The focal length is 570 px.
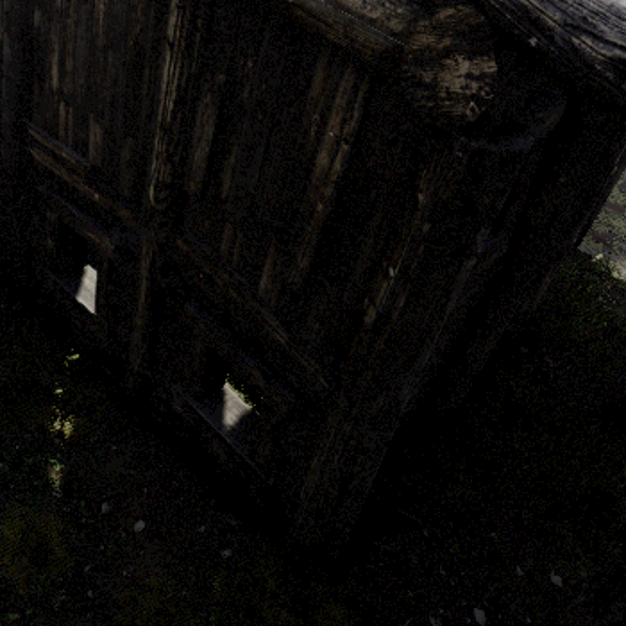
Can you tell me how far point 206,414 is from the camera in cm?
591

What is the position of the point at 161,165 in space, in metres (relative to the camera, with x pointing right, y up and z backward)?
(-1.34, 1.29, -4.72)

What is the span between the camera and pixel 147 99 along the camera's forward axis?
15.3 feet

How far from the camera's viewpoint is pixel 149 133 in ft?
15.9

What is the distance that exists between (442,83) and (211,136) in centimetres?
192

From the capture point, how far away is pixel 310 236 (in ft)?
13.6

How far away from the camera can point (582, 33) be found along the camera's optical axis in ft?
9.04

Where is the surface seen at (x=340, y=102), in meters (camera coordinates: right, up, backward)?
(0.15, 1.36, -3.65)

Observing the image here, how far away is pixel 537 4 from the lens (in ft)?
9.15

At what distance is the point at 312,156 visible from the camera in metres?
3.98

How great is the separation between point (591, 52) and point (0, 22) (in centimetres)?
565

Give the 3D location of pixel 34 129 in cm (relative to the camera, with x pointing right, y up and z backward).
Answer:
(-307, 201, -569)

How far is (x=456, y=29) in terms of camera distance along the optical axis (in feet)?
9.83

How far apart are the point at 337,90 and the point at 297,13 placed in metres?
0.55

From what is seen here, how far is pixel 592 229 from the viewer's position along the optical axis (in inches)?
706
